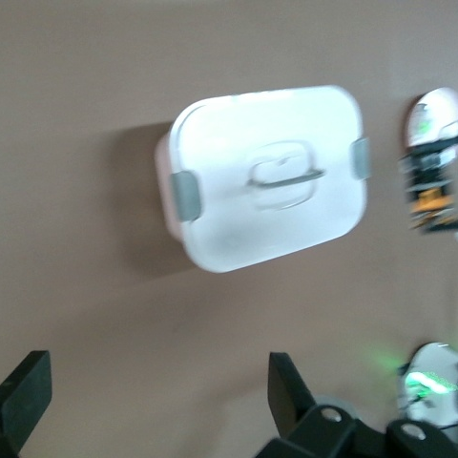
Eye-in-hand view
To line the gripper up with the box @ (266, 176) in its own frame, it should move 0.13 m right and 0.11 m up.
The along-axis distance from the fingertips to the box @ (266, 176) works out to 0.38 m.
